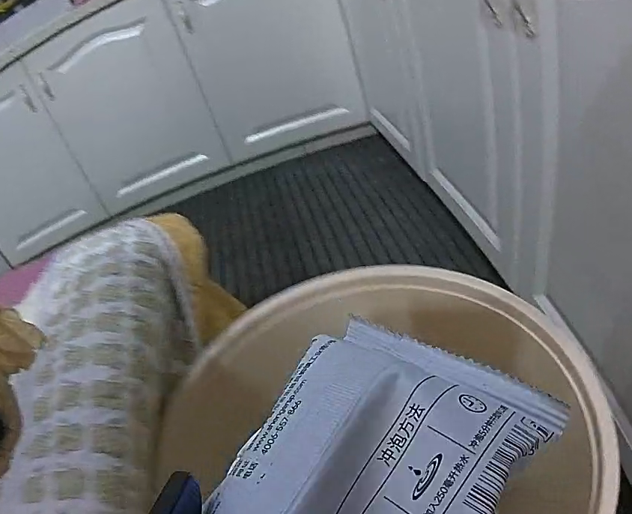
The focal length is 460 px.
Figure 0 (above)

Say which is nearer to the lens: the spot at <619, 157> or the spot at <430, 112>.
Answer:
the spot at <619, 157>
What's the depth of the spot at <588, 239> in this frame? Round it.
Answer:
20 inches
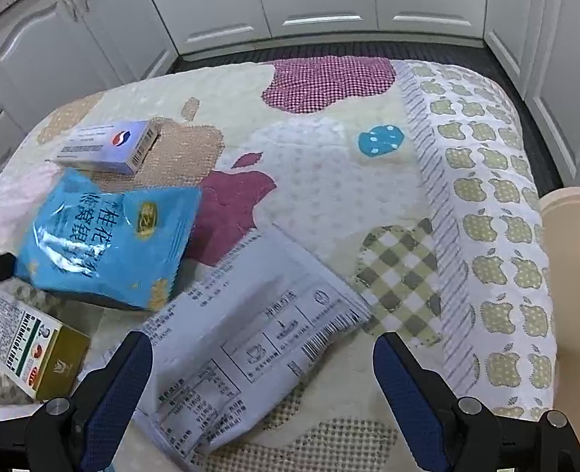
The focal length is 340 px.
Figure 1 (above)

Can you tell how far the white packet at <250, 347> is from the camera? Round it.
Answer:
6 inches
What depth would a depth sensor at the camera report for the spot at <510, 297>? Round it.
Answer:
6 inches
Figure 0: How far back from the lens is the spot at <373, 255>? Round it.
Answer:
41 inches
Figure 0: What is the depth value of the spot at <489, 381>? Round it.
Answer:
4 inches
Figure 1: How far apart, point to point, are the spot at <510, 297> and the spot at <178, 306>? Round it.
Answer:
6 inches
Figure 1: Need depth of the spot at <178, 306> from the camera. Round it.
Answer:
6 inches
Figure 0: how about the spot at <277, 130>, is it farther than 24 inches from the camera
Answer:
yes
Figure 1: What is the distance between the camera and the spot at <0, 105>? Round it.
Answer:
22 inches
